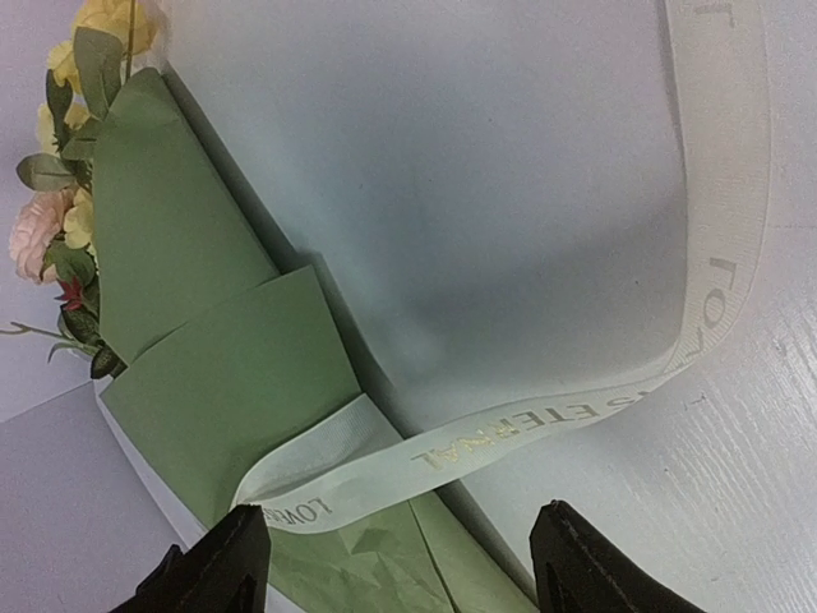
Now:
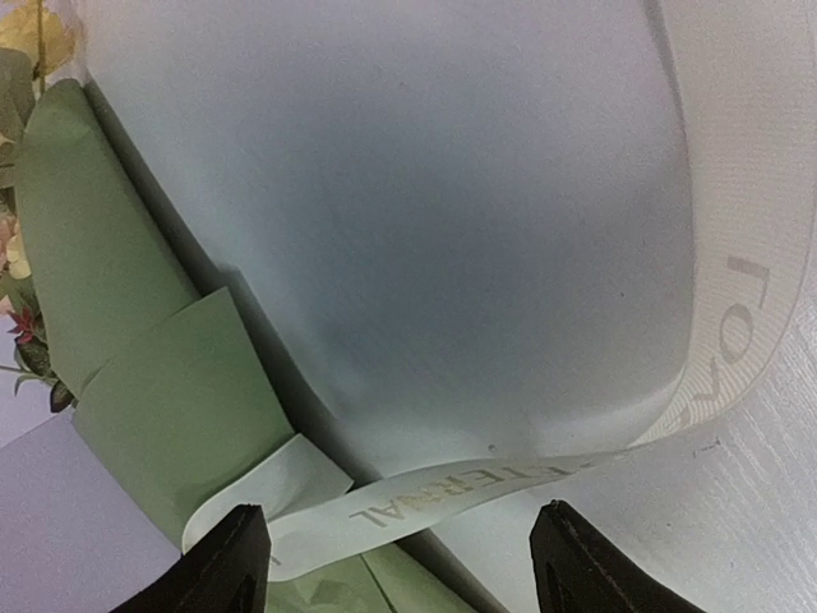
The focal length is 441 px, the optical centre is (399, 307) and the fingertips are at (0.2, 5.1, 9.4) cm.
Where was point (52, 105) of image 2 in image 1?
[138, 89]
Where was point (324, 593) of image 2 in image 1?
[367, 541]
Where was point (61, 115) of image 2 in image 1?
[147, 99]
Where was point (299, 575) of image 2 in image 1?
[347, 523]
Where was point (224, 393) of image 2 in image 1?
[300, 358]
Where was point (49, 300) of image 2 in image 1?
[109, 271]
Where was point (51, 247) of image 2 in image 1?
[122, 220]
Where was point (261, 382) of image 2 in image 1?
[335, 350]
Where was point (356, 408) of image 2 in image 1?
[418, 374]
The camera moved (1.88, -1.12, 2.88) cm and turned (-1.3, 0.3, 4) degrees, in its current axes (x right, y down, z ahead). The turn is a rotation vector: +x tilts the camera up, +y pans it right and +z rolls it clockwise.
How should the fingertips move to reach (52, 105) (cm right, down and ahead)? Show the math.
Same point in image 1: (138, 89)
Lens distortion: too large to triangulate
Depth by eye ≈ 14.2 cm
Right of the camera ≈ -15.7 cm
Down from the camera ≈ -9.2 cm
Offset = (right, down, depth) − fingertips = (-15.7, -9.2, 14.2) − (0.2, 5.1, 9.4) = (-15.9, -14.3, 4.8) cm
Is that point where the fingertips would close? no
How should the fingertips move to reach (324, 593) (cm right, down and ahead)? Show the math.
Same point in image 1: (367, 541)
Lens distortion: too large to triangulate
Depth by eye ≈ 13.2 cm
Right of the camera ≈ -2.6 cm
Down from the camera ≈ 10.1 cm
Offset = (right, down, depth) − fingertips = (-2.6, 10.1, 13.2) − (0.2, 5.1, 9.4) = (-2.8, 5.0, 3.8) cm
Is that point where the fingertips would close? no
